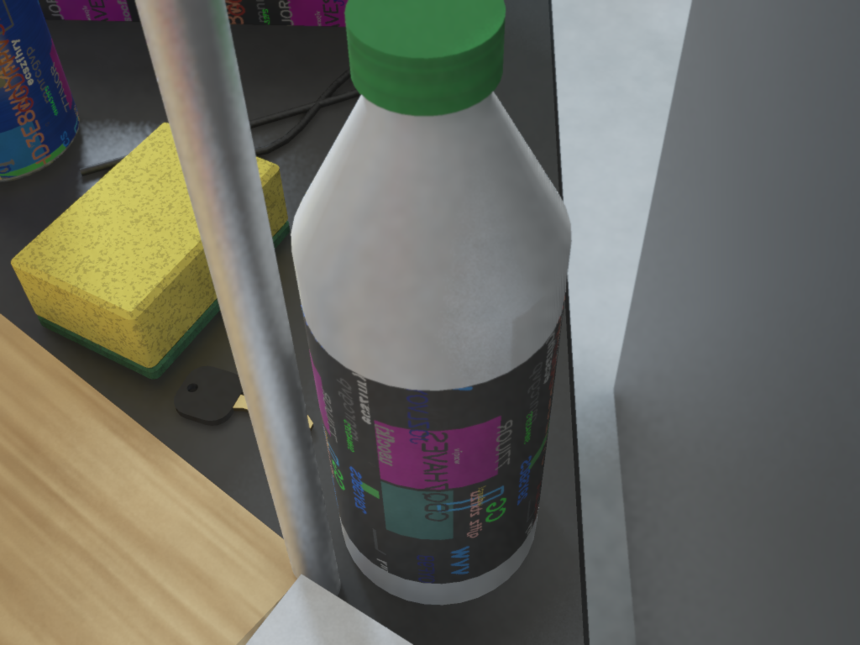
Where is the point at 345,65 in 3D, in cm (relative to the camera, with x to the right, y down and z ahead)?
(-4.1, -12.5, 49.2)

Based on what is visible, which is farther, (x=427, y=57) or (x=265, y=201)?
(x=265, y=201)

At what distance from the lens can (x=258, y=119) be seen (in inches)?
18.17

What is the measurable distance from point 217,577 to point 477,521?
3.33 inches

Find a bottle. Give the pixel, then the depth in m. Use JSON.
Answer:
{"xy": [432, 303], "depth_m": 0.210}

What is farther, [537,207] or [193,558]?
[193,558]

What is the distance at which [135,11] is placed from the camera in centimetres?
51.4

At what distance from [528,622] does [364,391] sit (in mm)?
116

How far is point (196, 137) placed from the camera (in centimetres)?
17.2

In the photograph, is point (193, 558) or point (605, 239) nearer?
point (193, 558)

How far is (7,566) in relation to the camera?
309 millimetres

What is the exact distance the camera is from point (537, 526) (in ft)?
1.09

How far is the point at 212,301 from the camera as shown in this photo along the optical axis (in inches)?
15.16

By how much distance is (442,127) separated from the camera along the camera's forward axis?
0.20 meters

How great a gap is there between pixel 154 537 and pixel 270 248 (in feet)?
0.49

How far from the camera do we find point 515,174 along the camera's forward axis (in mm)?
209

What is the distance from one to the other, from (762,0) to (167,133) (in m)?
0.44

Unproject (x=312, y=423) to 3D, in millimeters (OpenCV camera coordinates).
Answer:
(-41, 35, 356)
